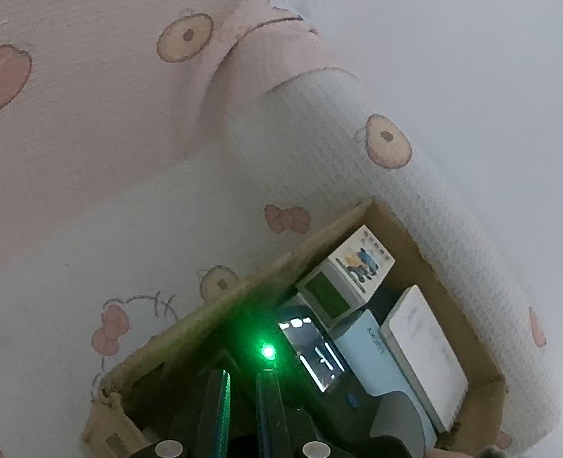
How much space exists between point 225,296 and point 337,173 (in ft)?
0.703

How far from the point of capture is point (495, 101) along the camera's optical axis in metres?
0.348

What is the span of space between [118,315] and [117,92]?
23.8 centimetres

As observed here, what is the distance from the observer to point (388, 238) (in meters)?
0.325

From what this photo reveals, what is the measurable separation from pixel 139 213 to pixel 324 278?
0.233m

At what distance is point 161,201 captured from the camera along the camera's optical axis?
1.325 ft

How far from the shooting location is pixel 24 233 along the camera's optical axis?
0.289m

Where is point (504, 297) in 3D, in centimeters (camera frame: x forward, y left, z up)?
(30.0, -22.6, -5.8)

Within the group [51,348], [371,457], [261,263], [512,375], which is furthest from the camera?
[261,263]

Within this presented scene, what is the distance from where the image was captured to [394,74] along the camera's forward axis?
39.2 cm

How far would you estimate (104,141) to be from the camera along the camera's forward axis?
35.3 cm

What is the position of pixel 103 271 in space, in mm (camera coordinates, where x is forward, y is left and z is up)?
(325, 180, -38)

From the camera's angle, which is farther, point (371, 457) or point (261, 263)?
point (261, 263)

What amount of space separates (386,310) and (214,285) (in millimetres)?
191

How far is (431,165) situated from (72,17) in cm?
37.4

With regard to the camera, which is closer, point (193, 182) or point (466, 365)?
point (466, 365)

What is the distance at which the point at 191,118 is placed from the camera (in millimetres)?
396

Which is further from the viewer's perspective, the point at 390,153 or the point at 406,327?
the point at 390,153

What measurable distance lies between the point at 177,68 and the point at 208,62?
0.043 metres

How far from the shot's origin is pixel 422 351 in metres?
0.282

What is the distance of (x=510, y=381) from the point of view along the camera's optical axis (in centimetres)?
29.2

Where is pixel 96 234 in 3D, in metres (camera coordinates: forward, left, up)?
(0.342, 0.197, 0.000)

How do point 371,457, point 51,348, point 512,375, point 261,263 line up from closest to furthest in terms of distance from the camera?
point 371,457
point 51,348
point 512,375
point 261,263
